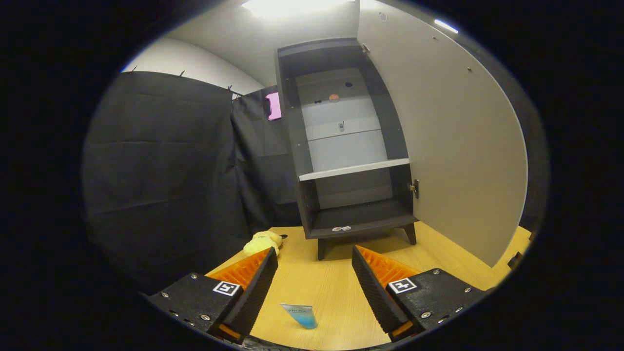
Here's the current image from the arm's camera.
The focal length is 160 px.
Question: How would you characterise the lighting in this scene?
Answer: Bright overhead artificial lighting

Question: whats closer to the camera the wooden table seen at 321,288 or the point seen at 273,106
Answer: the wooden table

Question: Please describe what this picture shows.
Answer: A wide-angle view from a gripper shows an open cabinet on a tabletop, with a soft-looking yellow object and a small blue item nearby and dark curtains behind.

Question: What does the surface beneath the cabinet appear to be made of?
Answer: Light wood or wood-effect laminate

